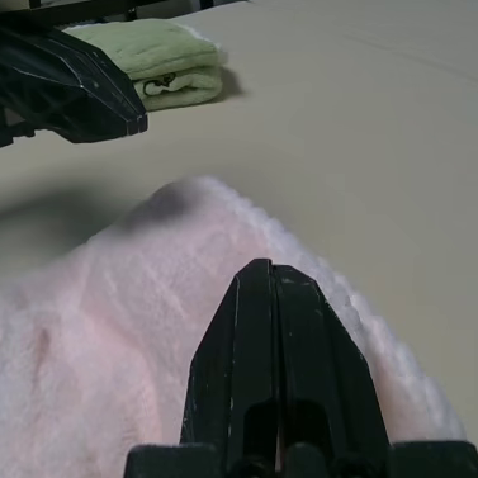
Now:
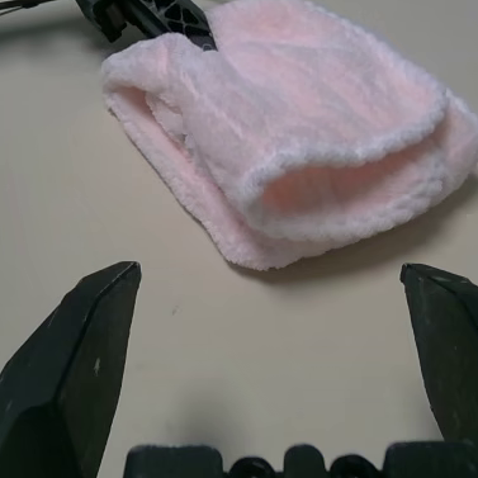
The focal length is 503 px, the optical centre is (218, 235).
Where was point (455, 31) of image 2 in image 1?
[420, 191]
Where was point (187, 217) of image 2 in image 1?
out of view
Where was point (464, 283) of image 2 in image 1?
on the gripper
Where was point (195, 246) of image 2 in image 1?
out of view
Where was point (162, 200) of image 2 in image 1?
out of view
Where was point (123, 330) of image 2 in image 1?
on the gripper
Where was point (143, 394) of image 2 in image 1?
out of view
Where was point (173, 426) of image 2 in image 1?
out of view
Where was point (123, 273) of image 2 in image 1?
on the gripper
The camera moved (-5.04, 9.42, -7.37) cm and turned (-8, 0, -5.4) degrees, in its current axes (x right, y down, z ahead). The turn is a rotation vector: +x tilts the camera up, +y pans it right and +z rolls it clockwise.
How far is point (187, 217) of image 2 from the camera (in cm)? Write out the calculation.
In image 1: out of view, so can't triangulate
Depth ≈ 22.3 cm
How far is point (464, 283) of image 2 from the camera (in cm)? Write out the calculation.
In image 1: it moves with the camera, so can't triangulate
Depth ≈ 10.4 cm
